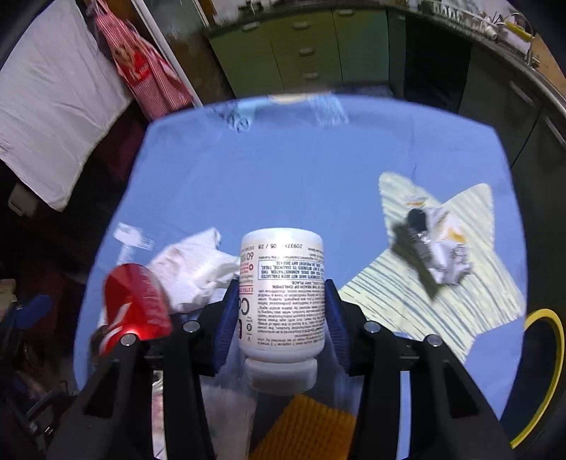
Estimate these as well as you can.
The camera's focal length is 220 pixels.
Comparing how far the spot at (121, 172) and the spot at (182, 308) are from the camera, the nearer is the spot at (182, 308).
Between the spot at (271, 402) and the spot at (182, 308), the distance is 11 centimeters.
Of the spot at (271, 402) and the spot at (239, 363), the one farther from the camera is the spot at (239, 363).
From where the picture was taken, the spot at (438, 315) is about 13 centimeters away.
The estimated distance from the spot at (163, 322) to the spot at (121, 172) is 122 centimeters.
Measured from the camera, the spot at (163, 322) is 12 centimeters away.
